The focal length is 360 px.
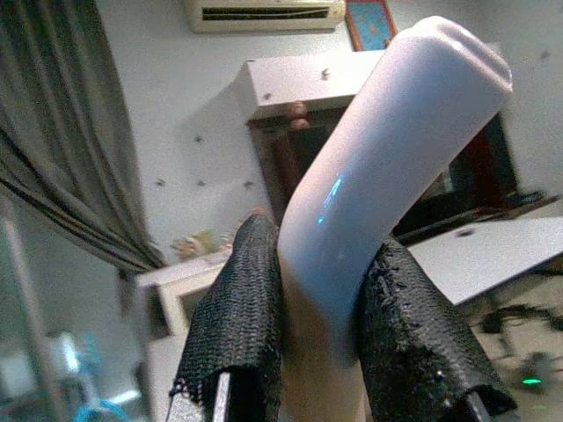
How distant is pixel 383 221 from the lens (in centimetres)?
7.1

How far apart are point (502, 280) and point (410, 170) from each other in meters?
0.958

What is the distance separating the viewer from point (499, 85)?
66mm

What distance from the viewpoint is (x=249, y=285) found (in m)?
0.064

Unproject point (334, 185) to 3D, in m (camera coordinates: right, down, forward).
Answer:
(0.010, -0.005, 0.070)

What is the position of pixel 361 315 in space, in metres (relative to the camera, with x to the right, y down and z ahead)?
(0.016, 0.021, 0.071)

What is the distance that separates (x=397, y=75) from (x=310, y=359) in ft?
0.201

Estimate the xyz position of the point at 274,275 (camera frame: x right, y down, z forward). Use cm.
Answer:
(-0.2, 1.3, 7.0)

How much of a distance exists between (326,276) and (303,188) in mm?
19

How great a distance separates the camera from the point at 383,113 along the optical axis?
0.067 m

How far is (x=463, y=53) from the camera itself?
64 millimetres

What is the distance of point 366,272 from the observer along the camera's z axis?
0.235 ft

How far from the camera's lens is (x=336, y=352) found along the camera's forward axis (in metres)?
0.077

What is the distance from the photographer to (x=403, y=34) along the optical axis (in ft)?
0.231

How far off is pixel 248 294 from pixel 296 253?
0.015 metres

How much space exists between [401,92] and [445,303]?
0.039m

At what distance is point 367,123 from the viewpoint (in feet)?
0.225

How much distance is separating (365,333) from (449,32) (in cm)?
5.7
